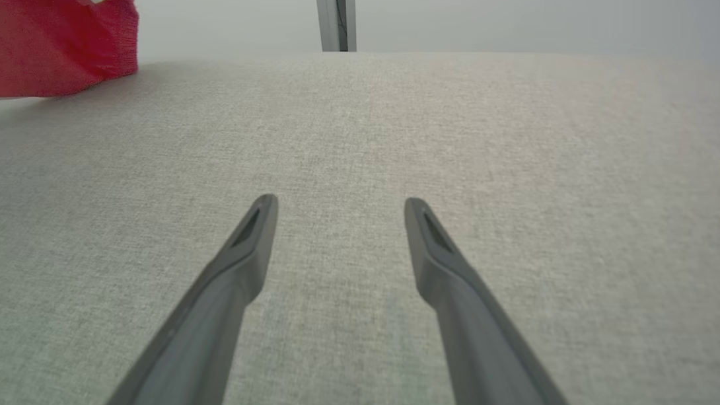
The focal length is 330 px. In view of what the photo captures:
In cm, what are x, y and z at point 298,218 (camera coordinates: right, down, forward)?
(-3.2, 0.8, 16.6)

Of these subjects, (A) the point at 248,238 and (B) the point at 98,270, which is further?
(B) the point at 98,270

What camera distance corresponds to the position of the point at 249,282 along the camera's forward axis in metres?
0.080

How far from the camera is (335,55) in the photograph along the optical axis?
0.342 m

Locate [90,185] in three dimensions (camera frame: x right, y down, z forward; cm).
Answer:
(-16.9, -1.0, 19.0)

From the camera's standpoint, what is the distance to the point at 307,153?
202mm

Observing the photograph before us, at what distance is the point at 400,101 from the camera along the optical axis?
0.247 metres

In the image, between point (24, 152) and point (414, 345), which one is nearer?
point (414, 345)

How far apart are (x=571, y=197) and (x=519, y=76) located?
153 millimetres

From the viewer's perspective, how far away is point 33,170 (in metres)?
0.204

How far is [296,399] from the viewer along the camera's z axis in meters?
0.115

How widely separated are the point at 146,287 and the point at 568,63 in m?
0.376

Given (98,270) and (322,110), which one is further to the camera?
(322,110)

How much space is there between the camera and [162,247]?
157 mm

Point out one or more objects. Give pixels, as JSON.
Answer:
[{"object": "red cloth", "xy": [20, 33]}]

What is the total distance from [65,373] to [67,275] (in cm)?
5.0

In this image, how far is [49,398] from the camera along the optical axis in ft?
0.376

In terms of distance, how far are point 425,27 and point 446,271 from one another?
24.38 inches
